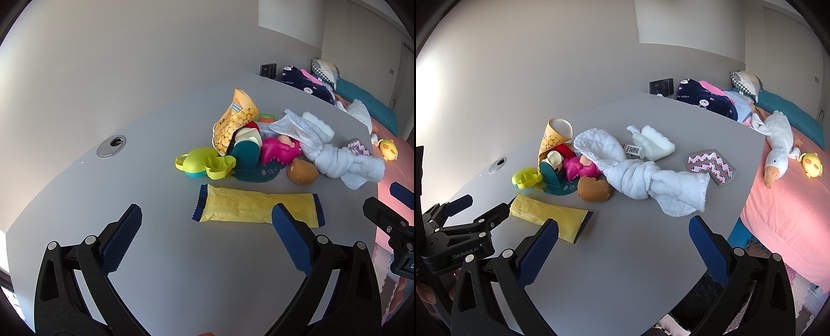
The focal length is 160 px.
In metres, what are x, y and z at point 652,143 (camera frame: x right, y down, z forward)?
(0.048, -0.052, 0.259)

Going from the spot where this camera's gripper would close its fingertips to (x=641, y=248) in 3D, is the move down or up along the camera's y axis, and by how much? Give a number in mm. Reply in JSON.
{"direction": "down", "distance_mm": 46}

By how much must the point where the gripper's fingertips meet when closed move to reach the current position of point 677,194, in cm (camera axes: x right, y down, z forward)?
(5.3, -1.7, 2.0)

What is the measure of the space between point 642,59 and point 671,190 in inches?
22.78

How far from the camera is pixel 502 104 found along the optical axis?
0.294 meters

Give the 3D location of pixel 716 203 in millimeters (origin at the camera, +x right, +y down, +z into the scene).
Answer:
(128, 40, 190)

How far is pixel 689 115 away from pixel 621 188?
315 mm

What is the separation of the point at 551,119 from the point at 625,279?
26.7 cm

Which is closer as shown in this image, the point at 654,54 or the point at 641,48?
the point at 641,48

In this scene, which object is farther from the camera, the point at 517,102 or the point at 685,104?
the point at 685,104

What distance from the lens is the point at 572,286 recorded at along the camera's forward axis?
5.27 inches

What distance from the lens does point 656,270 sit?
0.142m

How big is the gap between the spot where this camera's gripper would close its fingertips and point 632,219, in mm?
66

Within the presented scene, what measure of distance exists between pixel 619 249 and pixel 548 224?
0.100 metres

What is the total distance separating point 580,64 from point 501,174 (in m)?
0.378

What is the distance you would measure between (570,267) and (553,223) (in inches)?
3.60

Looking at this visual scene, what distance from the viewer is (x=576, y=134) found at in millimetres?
369

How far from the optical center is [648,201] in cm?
20.9

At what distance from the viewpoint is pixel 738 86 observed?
3.840 ft

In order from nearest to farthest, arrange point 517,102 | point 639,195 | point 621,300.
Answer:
point 621,300, point 639,195, point 517,102

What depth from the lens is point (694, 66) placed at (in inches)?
28.02

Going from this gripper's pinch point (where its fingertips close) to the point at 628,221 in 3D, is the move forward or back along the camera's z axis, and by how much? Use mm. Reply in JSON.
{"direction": "forward", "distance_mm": 62}

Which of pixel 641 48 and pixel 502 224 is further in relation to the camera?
pixel 641 48

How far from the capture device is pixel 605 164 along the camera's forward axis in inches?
8.29

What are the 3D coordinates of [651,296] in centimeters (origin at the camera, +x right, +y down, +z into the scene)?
(2.9, 12.2, 12.1)

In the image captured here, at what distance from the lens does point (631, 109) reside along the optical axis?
1.484 ft

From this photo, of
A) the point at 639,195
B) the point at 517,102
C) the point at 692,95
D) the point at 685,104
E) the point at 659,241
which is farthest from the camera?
the point at 692,95
